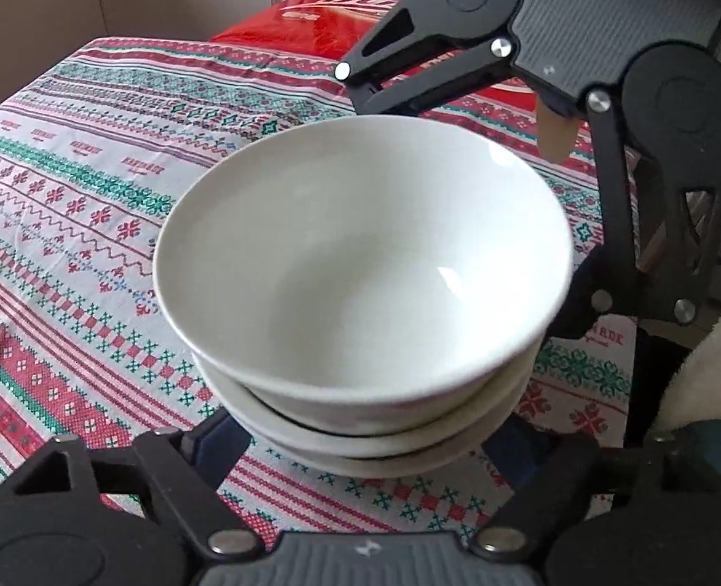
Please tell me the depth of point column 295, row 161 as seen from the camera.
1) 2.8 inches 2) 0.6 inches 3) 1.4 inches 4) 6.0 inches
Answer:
4
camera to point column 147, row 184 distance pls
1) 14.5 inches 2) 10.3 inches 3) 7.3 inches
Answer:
2
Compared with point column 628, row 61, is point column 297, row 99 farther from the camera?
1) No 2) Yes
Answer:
2
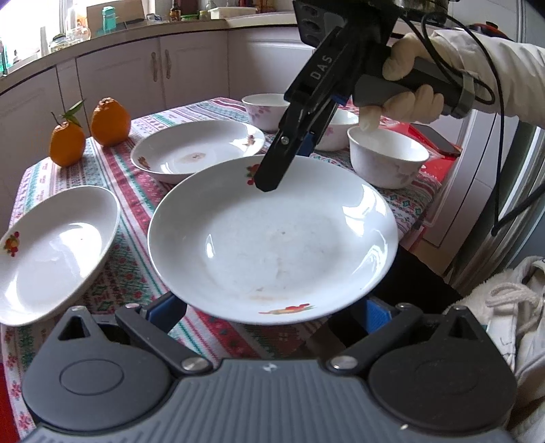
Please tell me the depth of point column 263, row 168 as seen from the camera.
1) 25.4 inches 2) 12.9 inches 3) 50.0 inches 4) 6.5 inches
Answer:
4
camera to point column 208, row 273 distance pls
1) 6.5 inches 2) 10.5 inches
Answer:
1
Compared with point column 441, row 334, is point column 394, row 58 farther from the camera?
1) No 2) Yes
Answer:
2
